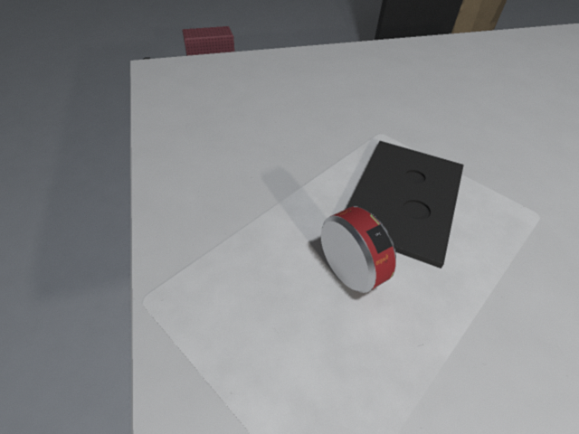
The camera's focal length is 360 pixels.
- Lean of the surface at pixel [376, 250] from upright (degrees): 50
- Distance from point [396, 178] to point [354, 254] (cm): 19.9
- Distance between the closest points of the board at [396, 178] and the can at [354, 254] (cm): 2.2
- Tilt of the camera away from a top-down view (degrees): 42
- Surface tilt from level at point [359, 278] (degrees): 90
